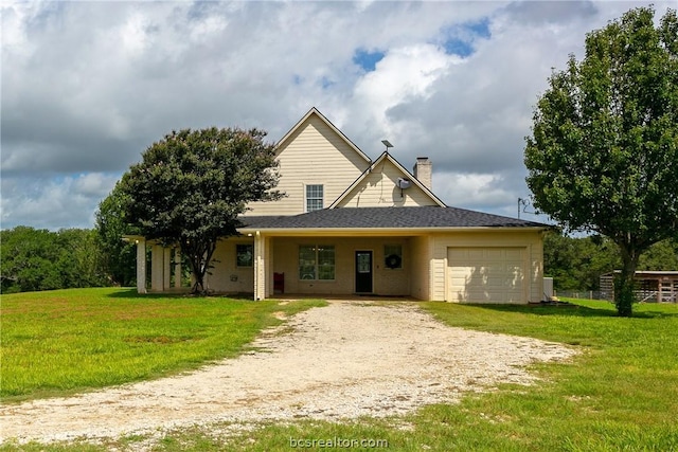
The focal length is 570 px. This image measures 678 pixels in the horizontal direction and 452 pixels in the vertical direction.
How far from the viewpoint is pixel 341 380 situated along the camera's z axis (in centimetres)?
770

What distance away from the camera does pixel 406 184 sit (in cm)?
2250

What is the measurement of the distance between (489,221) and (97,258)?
40.3 meters

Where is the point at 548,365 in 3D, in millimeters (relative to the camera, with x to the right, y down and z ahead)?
(3165, 2115, 8648)

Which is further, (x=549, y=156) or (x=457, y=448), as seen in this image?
(x=549, y=156)

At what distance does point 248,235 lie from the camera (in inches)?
864

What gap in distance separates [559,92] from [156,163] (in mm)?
13610

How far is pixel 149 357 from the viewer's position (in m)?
9.22

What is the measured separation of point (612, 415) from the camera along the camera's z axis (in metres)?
5.77

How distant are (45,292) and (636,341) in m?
26.5

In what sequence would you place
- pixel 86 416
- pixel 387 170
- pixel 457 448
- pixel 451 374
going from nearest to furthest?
pixel 457 448, pixel 86 416, pixel 451 374, pixel 387 170

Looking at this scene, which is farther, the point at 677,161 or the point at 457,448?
the point at 677,161

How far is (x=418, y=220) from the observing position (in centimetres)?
1989

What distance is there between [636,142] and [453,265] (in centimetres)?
693

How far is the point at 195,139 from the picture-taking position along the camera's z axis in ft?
67.7

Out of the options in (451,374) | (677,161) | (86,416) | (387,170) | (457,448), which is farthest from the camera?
(387,170)

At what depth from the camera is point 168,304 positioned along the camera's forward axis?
18781 millimetres

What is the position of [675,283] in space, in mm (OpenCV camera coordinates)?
(25461, 4330, 43281)

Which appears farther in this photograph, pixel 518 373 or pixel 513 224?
pixel 513 224

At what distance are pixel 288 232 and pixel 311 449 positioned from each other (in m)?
15.4

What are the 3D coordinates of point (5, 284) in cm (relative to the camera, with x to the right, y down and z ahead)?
(-3545, 620, 6084)

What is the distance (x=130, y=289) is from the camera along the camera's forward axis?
92.7 feet

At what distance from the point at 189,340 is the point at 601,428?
812cm
